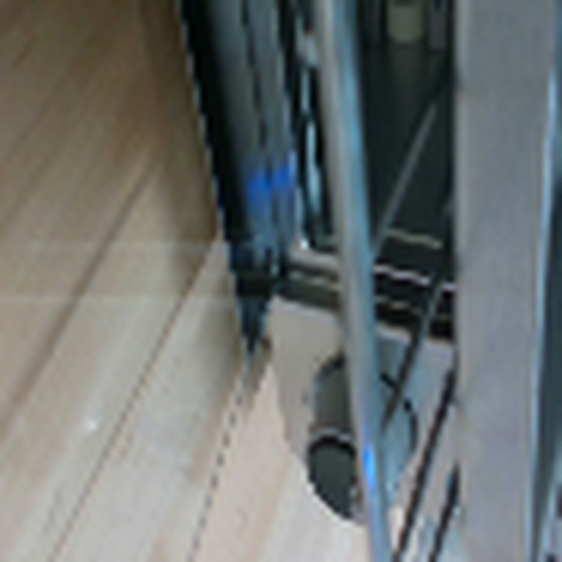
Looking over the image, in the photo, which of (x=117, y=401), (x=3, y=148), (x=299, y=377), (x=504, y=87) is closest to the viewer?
(x=504, y=87)

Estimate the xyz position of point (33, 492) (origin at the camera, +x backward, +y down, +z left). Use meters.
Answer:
(-0.174, 0.037, 0.058)

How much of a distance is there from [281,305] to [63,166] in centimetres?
9.4

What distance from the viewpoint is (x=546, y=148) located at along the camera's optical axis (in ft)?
0.289

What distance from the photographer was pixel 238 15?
0.199m

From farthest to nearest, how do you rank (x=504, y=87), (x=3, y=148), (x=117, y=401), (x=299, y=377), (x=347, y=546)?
(x=347, y=546) → (x=299, y=377) → (x=117, y=401) → (x=3, y=148) → (x=504, y=87)

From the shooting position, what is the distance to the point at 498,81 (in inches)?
3.44

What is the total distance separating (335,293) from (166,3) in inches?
3.42

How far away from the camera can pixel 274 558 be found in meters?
0.345

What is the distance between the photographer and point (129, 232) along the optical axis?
19.9 cm

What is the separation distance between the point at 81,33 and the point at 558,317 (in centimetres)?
12.8

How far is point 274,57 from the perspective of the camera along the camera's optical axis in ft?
0.679

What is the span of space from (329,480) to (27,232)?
0.120 metres

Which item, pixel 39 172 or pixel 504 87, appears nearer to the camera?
pixel 504 87

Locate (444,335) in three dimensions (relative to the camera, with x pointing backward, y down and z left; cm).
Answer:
(-22.2, 1.2, -4.8)

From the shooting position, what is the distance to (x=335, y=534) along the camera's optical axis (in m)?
0.434

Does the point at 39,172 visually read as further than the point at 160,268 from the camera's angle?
No

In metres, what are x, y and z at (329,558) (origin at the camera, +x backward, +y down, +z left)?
(-0.429, 0.120, -0.028)

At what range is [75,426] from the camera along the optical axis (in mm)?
187

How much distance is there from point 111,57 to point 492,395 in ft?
0.375

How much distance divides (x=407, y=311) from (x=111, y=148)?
9.7 cm

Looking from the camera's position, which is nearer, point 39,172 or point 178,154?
point 39,172

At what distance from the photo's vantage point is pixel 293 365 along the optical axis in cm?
25.9
